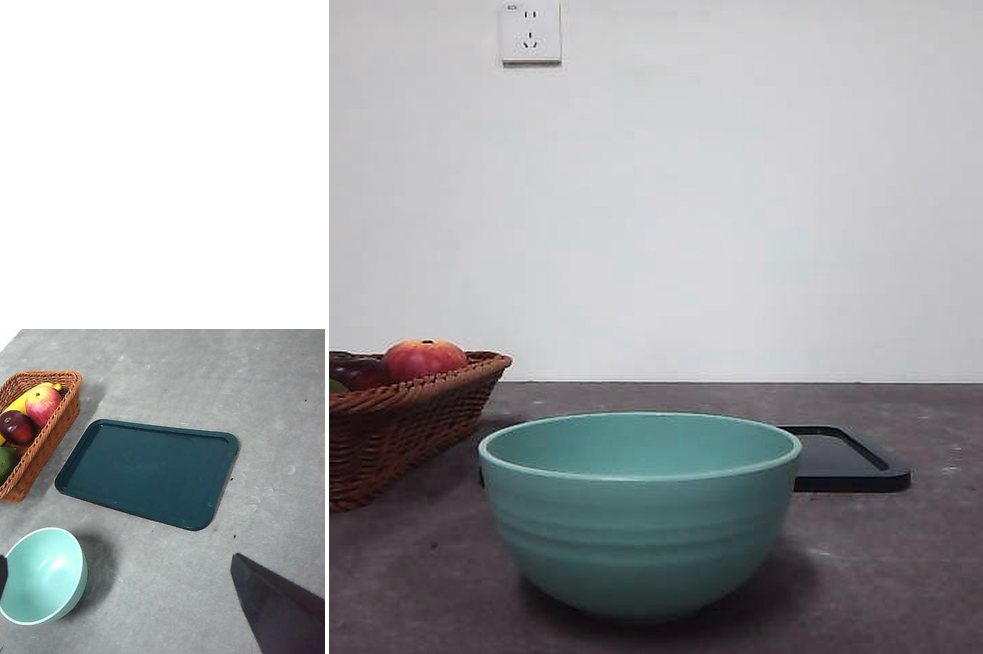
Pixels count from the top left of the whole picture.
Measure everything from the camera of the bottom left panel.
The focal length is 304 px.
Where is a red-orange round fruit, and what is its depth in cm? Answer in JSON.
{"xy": [42, 403], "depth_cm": 54.4}
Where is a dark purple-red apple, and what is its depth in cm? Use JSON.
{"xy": [17, 427], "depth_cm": 54.6}
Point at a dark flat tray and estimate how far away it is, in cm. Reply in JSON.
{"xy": [151, 471], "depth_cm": 46.6}
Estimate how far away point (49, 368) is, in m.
0.74
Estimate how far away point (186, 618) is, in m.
0.34
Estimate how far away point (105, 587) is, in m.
0.39
